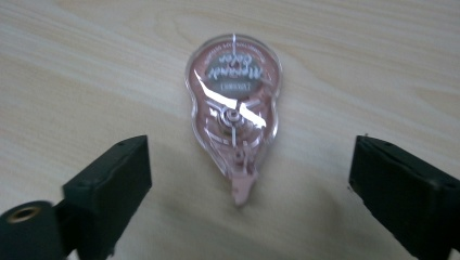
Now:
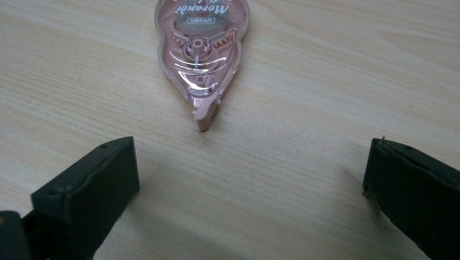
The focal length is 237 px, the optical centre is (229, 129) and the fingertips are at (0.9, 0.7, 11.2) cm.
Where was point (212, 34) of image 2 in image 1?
[247, 101]
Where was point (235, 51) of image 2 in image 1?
[271, 118]
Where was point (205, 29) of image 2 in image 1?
[240, 97]
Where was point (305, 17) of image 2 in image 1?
[336, 71]
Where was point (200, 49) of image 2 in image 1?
[236, 121]
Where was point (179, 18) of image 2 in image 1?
[213, 84]
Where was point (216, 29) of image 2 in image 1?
[251, 96]
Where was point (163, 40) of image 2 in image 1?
[197, 107]
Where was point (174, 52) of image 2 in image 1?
[208, 120]
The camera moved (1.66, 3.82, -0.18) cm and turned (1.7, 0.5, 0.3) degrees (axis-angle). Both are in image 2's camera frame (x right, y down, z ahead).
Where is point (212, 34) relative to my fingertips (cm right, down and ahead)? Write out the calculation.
In image 1: (247, 101)
Lens distortion: small
With the camera's turn undone = (247, 101) rotated by (-1.7, -0.5, -0.3) degrees = (245, 108)
Parallax in y = 108 - 34 = 74 px
Pixels from centre = 108 - 129 = -21 px
Depth = (focal length * move down - pixels from centre * move ahead) / parallax = (237 * 3.82 - (-21) * (-0.18)) / 74 = (905.34 - 3.78) / 74 = 901.56 / 74 = 12.2 cm
Right of the camera = (x - centre x) * depth / focal length = (212 - 229) * 12.2 / 237 = -0.9 cm
Down from the camera = (y - centre y) * depth / focal length = (34 - 129) * 12.2 / 237 = -4.9 cm
Offset = (right, down, depth) - fingertips = (-0.9, -4.9, 12.2) - (0.9, 0.7, 11.2) = (-1.8, -5.6, 1.0) cm
Would closing now pinch that exact spot? no
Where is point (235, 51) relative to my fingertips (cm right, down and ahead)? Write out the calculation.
In image 1: (271, 118)
Lens distortion: small
With the camera's turn undone = (271, 118) rotated by (-1.7, -0.5, -0.3) degrees = (269, 125)
Parallax in y = 125 - 51 = 74 px
Pixels from centre = 125 - 129 = -4 px
Depth = (focal length * move down - pixels from centre * move ahead) / parallax = (237 * 3.82 - (-4) * (-0.18)) / 74 = (905.34 - 0.72) / 74 = 904.62 / 74 = 12.2 cm
Right of the camera = (x - centre x) * depth / focal length = (235 - 229) * 12.2 / 237 = 0.3 cm
Down from the camera = (y - centre y) * depth / focal length = (51 - 129) * 12.2 / 237 = -4.0 cm
Offset = (right, down, depth) - fingertips = (0.3, -4.0, 12.2) - (0.9, 0.7, 11.2) = (-0.6, -4.7, 1.0) cm
Would closing now pinch that exact spot? no
